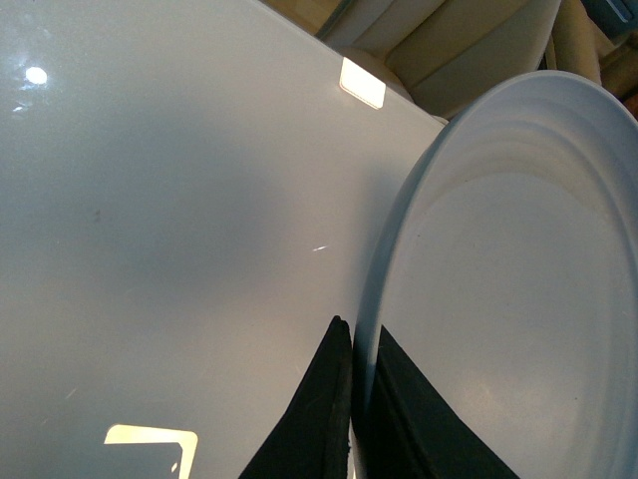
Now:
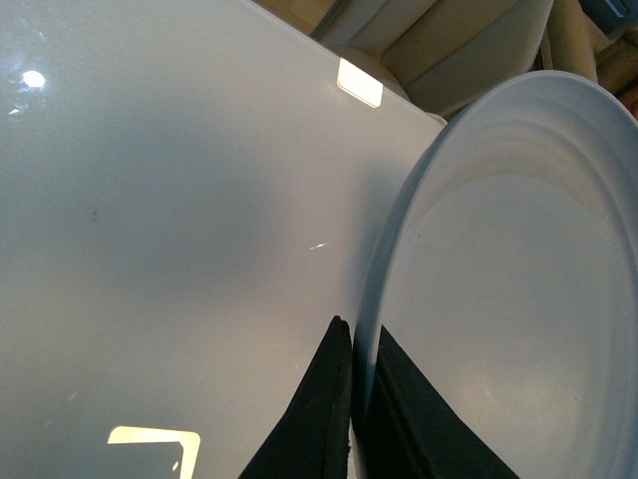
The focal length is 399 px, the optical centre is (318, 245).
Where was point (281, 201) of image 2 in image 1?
[284, 201]
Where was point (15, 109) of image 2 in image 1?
[19, 106]
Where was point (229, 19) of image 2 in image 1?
[234, 19]
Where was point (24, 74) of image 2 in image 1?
[28, 71]
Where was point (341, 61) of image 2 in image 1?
[344, 62]
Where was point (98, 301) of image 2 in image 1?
[98, 300]
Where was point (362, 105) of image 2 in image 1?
[364, 106]
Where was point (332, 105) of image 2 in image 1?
[336, 106]
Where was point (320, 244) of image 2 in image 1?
[323, 246]
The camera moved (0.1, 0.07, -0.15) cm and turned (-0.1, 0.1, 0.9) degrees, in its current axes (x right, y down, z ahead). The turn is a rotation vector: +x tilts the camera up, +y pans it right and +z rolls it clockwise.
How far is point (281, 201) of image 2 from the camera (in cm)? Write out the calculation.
Same point in image 1: (284, 201)
Lens distortion: small
Without the rotation = (284, 201) rotated by (0.1, -0.1, -0.9) degrees = (283, 201)
Disparity in x = 283 - 281 = 2 px, too small to triangulate
Depth ≈ 47.7 cm
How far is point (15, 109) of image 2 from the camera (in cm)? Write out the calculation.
Same point in image 1: (19, 106)
Lens distortion: small
Without the rotation = (19, 106) rotated by (0.1, -0.1, -0.9) degrees = (16, 110)
Disparity in x = 16 - 15 = 1 px, too small to triangulate
Depth ≈ 34.7 cm
